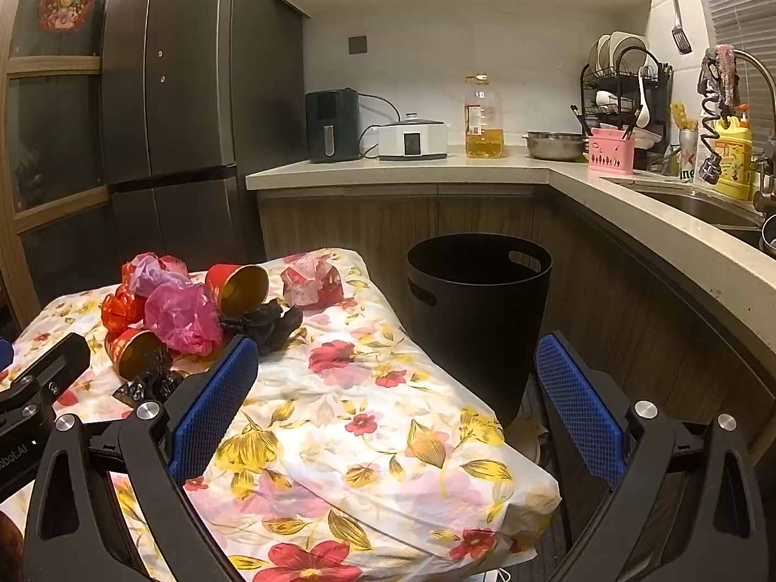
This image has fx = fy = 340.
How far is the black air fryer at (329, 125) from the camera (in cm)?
139.8
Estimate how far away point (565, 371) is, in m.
0.087
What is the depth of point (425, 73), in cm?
141.1
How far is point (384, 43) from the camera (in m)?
1.390
